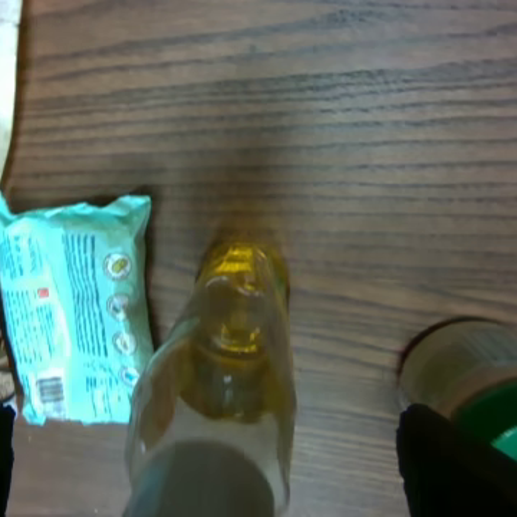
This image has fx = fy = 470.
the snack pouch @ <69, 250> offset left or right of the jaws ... Left by 6.7 centimetres
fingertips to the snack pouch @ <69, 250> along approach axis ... 12.0 centimetres
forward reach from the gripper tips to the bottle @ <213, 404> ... 1.1 centimetres
